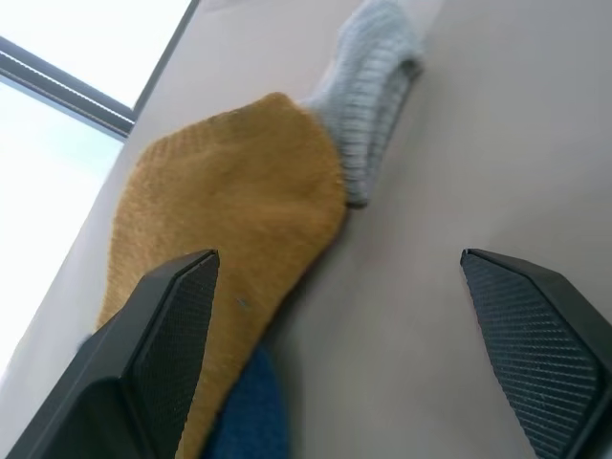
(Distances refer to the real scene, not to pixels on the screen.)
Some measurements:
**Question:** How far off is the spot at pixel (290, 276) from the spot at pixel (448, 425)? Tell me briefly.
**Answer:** Best guess: 6.3 centimeters.

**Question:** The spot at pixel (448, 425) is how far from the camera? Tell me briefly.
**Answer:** Looks like 8.9 centimeters.

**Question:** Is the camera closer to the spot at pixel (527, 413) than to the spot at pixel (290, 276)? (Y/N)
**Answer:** Y

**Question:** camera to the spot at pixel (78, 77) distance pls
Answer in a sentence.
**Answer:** The spot at pixel (78, 77) sits about 57.0 centimeters away.

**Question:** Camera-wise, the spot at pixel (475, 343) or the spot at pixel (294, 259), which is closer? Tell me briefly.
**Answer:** The spot at pixel (475, 343), by the look of it.

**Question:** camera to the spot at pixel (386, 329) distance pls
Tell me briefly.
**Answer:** Around 11.2 centimeters.

